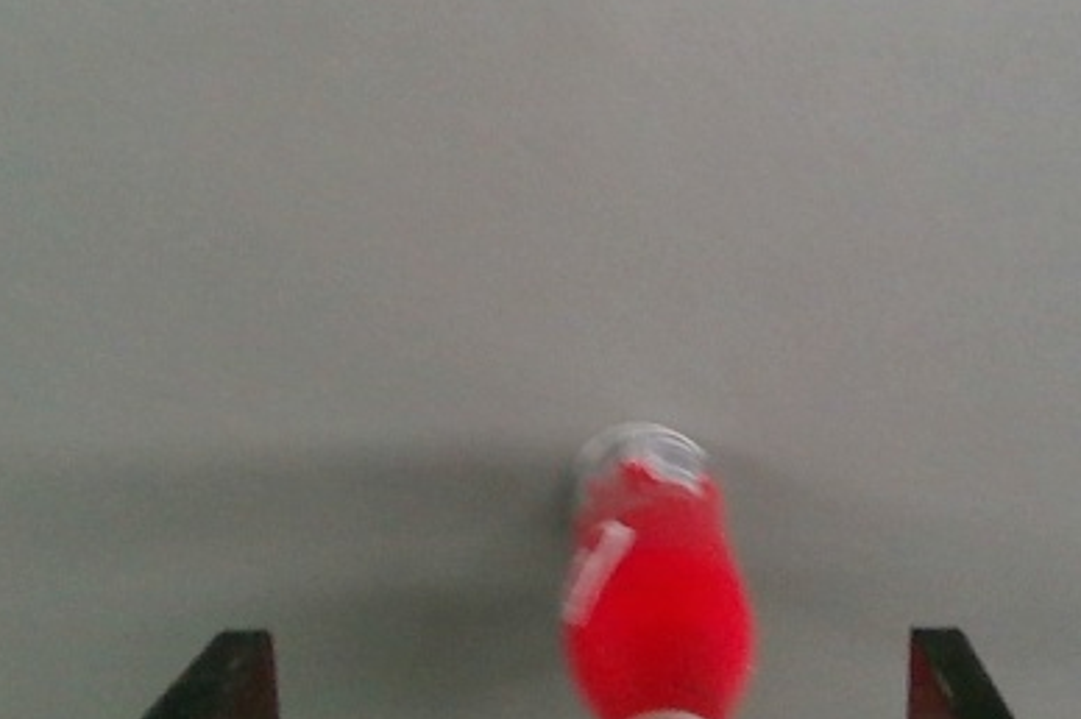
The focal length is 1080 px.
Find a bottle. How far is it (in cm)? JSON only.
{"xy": [656, 620], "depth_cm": 25.9}
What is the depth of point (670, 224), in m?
0.383
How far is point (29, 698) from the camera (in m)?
0.397
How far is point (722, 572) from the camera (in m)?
0.286
